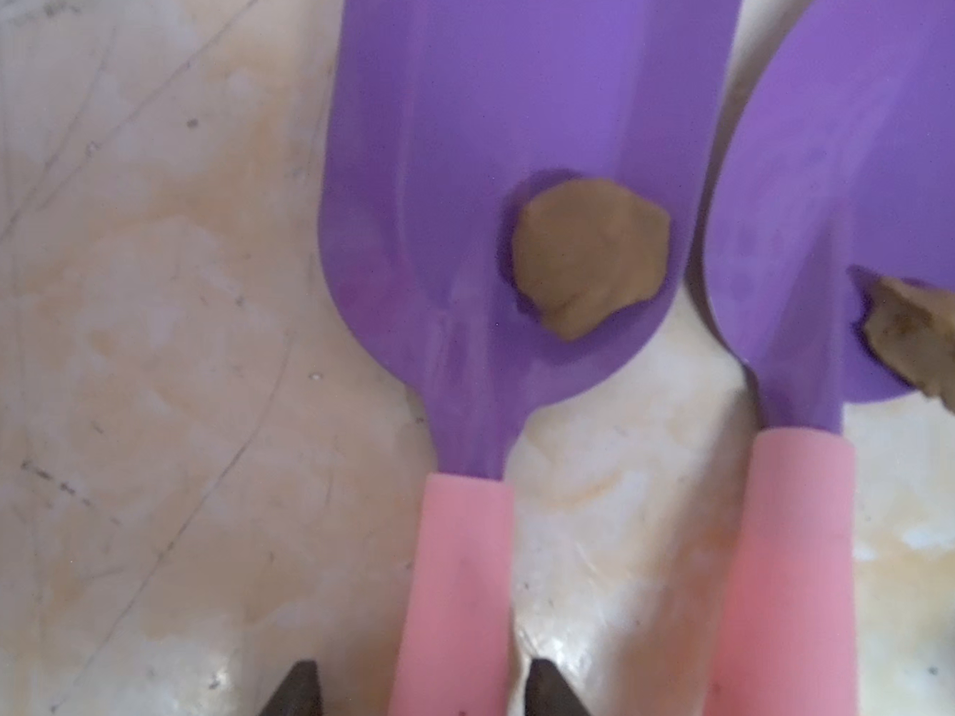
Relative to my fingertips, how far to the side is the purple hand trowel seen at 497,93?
right by 1.5 cm
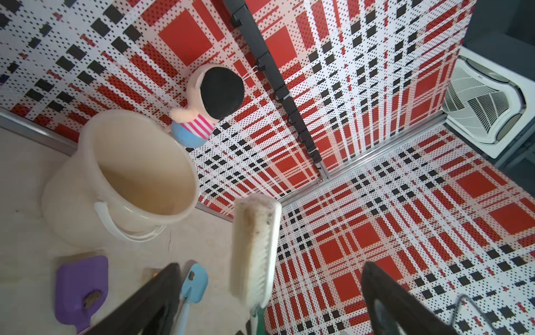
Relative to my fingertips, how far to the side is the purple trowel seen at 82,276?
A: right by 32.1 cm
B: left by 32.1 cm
B: left by 32.1 cm
